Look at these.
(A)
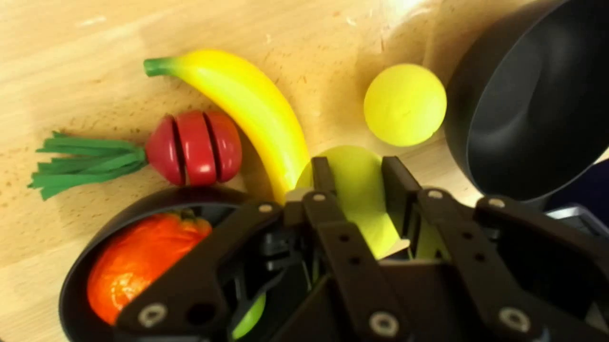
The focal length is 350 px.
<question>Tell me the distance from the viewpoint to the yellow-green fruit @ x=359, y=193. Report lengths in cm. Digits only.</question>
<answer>15.1</answer>
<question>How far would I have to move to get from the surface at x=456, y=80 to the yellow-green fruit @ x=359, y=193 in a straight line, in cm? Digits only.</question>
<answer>17.0</answer>
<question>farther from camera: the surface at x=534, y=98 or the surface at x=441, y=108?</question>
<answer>surface at x=534, y=98</answer>
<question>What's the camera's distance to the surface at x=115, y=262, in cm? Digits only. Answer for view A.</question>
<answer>21.5</answer>
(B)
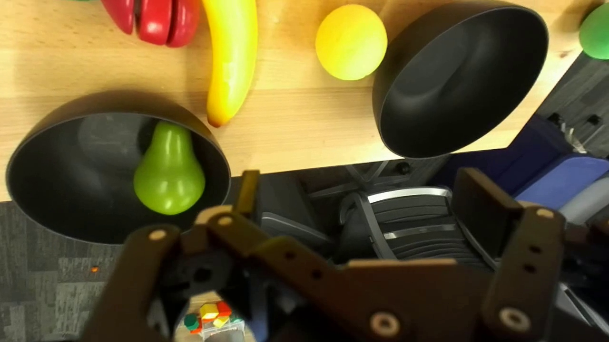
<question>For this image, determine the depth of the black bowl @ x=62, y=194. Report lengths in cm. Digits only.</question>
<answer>31.4</answer>
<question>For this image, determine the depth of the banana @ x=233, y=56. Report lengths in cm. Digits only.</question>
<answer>26.1</answer>
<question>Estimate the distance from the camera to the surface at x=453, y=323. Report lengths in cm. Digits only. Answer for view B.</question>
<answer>7.6</answer>
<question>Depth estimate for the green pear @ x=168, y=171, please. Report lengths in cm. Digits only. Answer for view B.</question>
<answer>31.1</answer>
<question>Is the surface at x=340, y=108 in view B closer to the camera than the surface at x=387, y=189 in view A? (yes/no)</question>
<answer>No</answer>
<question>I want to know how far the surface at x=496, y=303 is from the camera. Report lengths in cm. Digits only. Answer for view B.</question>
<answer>7.3</answer>
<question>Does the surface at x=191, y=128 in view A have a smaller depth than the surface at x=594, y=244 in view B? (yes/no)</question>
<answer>No</answer>
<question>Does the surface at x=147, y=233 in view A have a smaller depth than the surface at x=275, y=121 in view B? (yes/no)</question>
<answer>Yes</answer>
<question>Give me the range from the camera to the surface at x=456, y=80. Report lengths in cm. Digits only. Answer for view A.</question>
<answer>27.0</answer>
